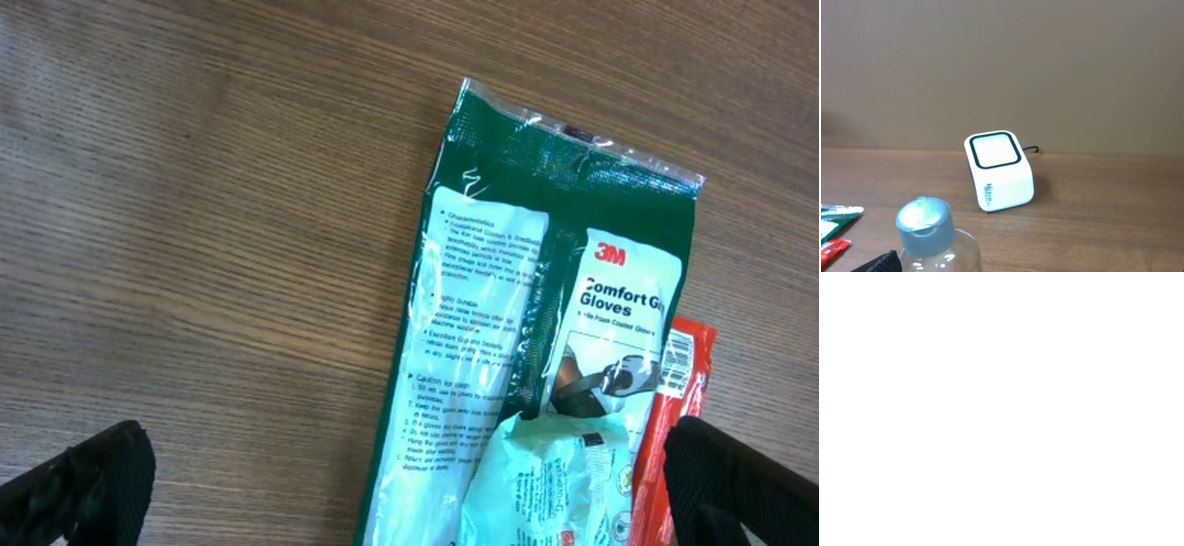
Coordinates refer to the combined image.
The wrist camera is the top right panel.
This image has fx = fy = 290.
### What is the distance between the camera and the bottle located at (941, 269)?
Maybe 17.8 centimetres.

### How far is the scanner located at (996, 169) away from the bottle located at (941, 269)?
Straight line: 27.6 centimetres.

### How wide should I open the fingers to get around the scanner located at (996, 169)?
Looks like 8.9 centimetres.

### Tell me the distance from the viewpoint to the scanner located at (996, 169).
I'd say 44.9 centimetres.

